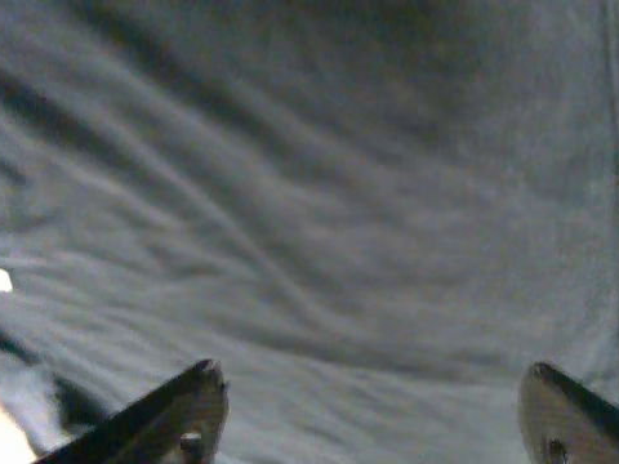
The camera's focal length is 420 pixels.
Distance from the claw tips to the fabric at pixel (374, 199) is estimated at 97 mm.
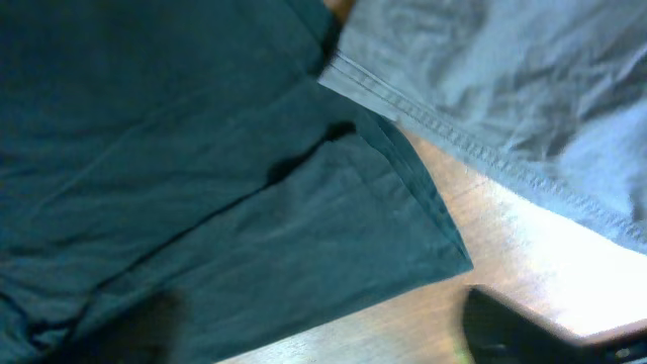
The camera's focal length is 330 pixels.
Distance from the claw tips to the cloth at pixel (216, 191) is estimated at 192 mm.
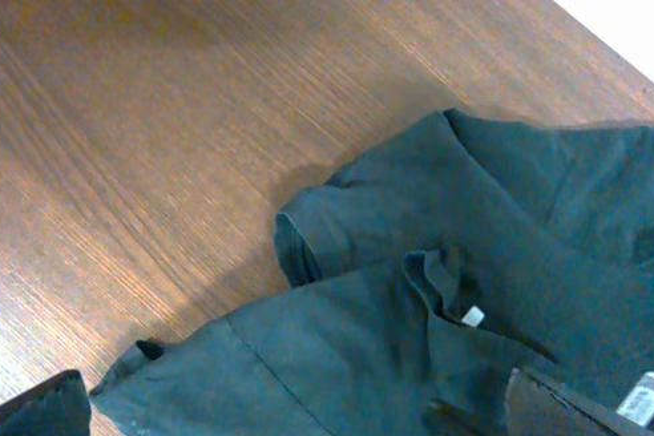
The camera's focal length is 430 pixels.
Distance from the claw tips to the fabric at pixel (548, 226) is estimated at 313 mm.
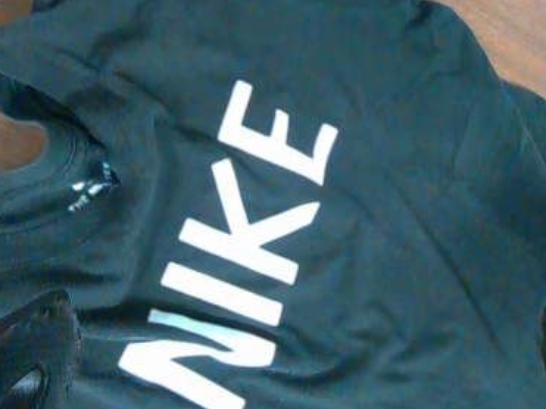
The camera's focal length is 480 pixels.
Distance from the claw tips to the fabric at pixel (305, 206) is estimated at 251 mm.
